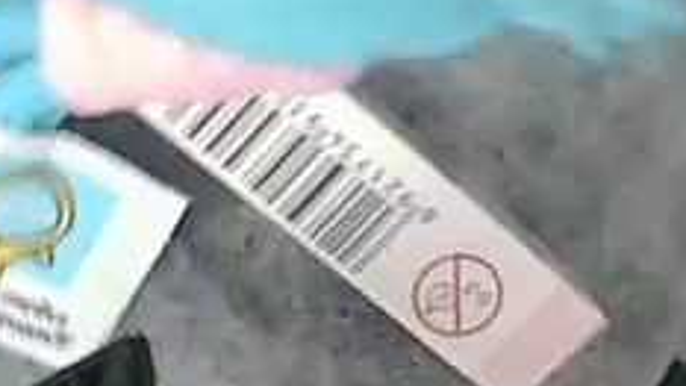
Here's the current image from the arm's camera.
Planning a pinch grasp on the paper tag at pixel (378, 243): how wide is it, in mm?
16 mm
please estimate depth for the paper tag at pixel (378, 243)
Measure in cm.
14 cm
